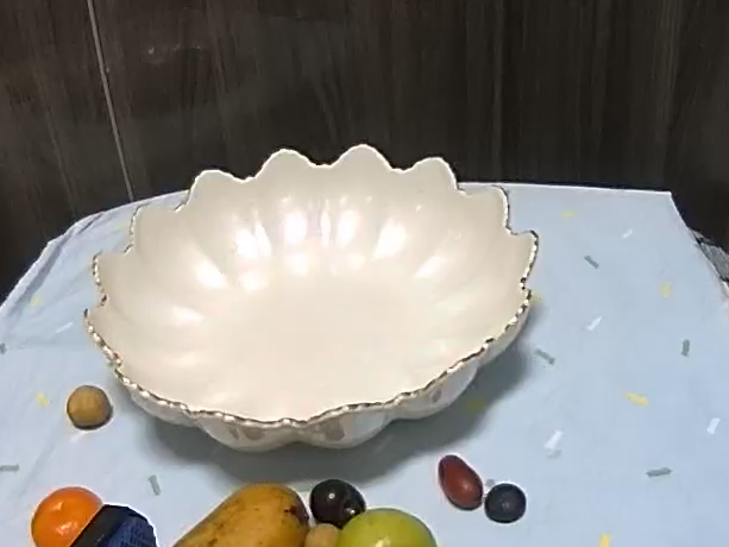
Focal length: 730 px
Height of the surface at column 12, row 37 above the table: 178 millimeters
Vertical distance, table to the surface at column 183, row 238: 42 millimeters
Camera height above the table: 311 millimeters
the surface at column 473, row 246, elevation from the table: 34 millimeters
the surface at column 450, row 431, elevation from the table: 0 millimeters
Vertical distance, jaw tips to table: 204 millimeters
